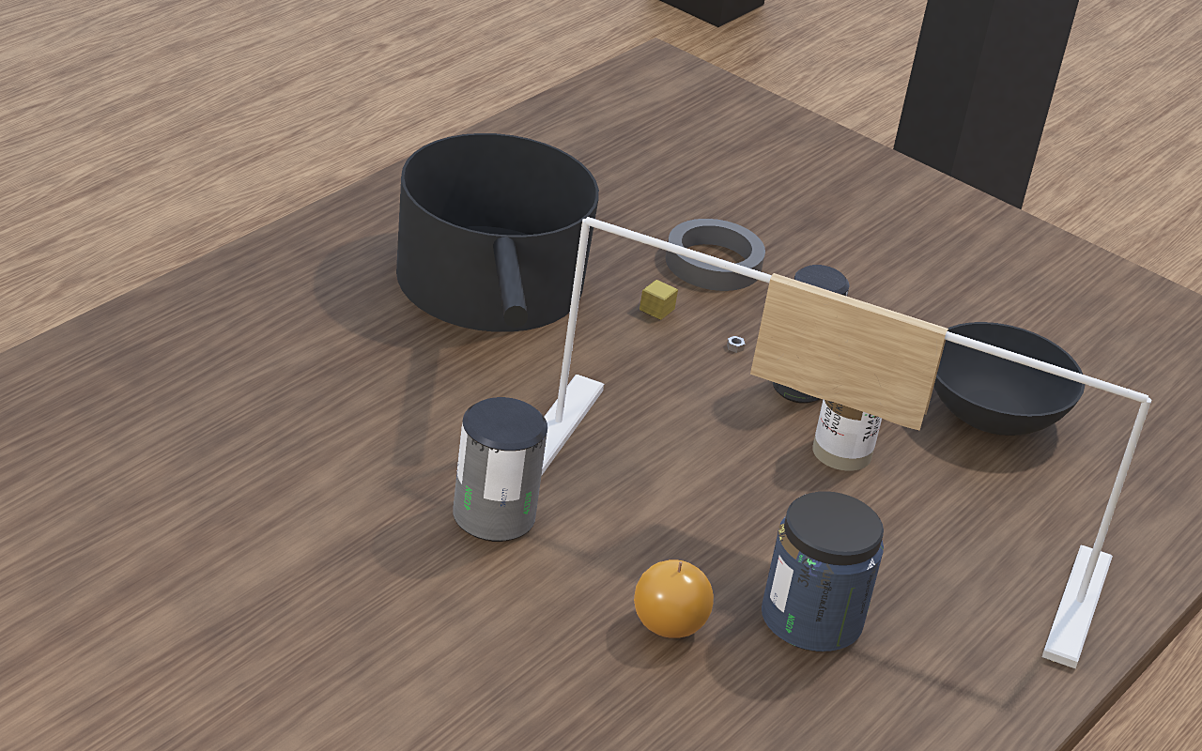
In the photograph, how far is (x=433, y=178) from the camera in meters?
2.260

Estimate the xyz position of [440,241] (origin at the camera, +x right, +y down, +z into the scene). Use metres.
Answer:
(-0.157, -0.131, 2.128)

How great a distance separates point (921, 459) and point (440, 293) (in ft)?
1.643

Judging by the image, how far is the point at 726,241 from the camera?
2.354 m

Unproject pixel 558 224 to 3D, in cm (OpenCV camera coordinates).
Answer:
(-4.5, -15.9, 229.4)

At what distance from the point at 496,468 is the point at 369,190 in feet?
1.965

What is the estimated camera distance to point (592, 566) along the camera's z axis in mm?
1903

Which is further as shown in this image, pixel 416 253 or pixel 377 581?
pixel 416 253

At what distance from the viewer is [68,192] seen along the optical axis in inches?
137.33

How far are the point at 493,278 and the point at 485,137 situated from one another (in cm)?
20.0

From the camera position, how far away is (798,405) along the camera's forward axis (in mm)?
2138

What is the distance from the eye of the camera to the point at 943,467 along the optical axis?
2085 millimetres

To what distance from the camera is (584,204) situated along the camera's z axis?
2.241 meters

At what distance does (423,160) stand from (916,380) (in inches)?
24.59

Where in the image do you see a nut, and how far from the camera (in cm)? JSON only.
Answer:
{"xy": [735, 344], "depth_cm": 219.5}

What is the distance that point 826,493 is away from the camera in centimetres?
184.5

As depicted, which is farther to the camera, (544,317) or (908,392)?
(544,317)

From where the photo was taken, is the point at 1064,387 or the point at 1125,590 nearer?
the point at 1125,590
